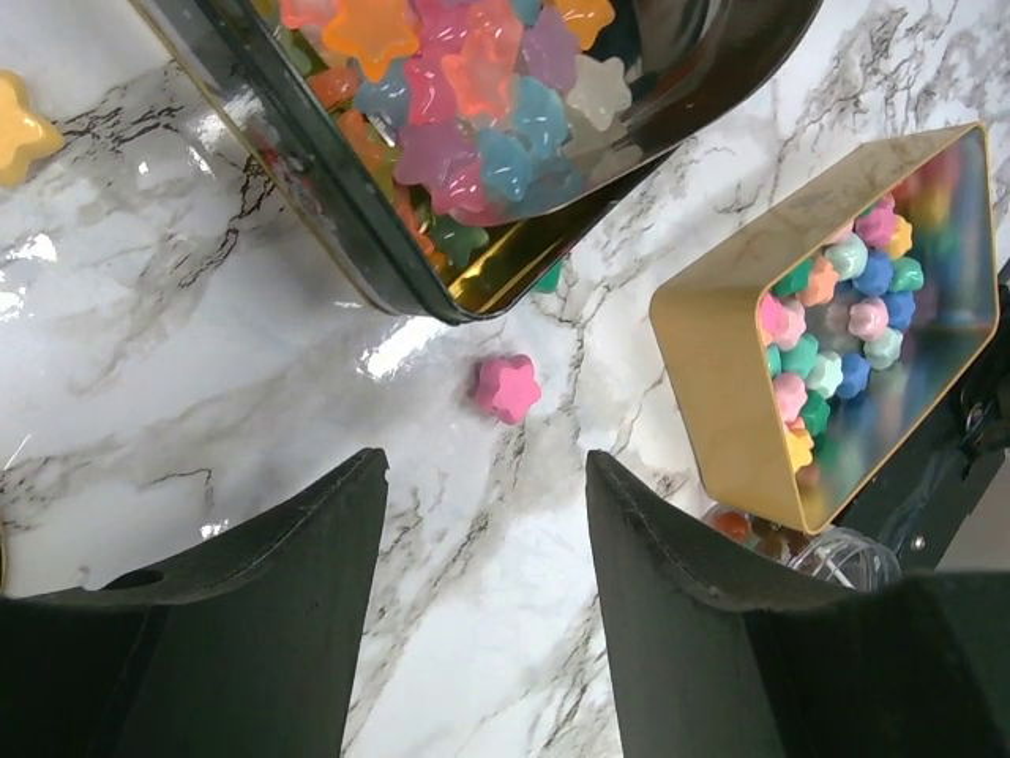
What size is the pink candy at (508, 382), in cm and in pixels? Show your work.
Actual size ≈ 2.2 cm
Endpoints: (487, 410), (527, 359)
Size in pixels = √((527 − 487)² + (410 − 359)²) = 65 px
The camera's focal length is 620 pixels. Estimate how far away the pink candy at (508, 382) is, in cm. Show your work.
Depth = focal length × actual size / size in pixels = 620 × 2.2 / 65 = 21.0 cm
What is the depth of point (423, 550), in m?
0.213
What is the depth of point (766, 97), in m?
0.277
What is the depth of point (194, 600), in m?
0.062
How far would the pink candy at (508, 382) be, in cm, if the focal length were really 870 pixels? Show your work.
Depth = focal length × actual size / size in pixels = 870 × 2.2 / 65 = 29.4 cm
